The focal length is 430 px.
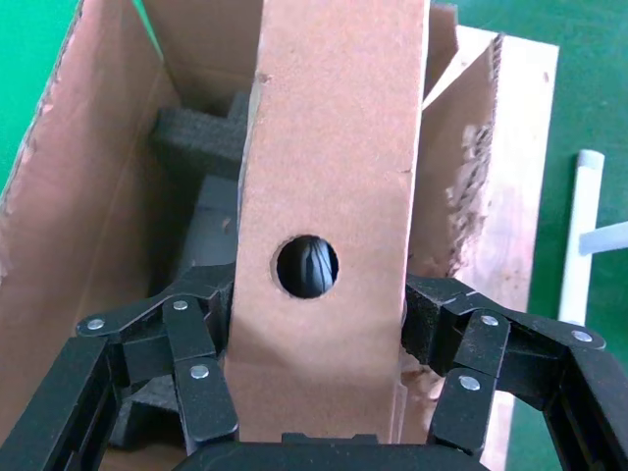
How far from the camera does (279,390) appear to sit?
123mm

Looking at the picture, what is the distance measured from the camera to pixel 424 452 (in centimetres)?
7.0

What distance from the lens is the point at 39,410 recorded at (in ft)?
0.242

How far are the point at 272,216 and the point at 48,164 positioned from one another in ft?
0.837

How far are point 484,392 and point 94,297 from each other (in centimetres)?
41.4

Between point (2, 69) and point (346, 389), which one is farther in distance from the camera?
point (2, 69)

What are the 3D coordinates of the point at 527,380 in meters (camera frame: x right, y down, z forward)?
(0.052, 0.035, 0.107)

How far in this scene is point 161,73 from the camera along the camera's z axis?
44.1cm

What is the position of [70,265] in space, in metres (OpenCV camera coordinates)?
(-0.212, 0.026, 0.356)

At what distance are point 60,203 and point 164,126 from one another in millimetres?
154

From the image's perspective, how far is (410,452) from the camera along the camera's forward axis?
2.76 inches

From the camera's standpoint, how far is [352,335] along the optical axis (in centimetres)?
12.4

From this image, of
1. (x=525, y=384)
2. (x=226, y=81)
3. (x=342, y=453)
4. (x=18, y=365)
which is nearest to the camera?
(x=342, y=453)

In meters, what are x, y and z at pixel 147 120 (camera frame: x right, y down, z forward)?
(-0.175, -0.121, 0.439)

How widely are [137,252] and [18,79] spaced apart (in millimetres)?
266

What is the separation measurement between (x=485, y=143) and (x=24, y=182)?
1.044 feet

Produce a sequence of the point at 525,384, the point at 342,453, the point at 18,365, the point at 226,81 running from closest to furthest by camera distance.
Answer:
the point at 342,453
the point at 525,384
the point at 18,365
the point at 226,81

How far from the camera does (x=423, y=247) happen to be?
35.4 cm

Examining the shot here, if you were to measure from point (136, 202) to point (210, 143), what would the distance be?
10.8 cm

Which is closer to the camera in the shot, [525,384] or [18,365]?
[525,384]

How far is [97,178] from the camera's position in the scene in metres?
0.370

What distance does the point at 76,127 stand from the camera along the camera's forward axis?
319 millimetres

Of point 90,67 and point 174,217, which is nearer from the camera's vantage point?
point 90,67
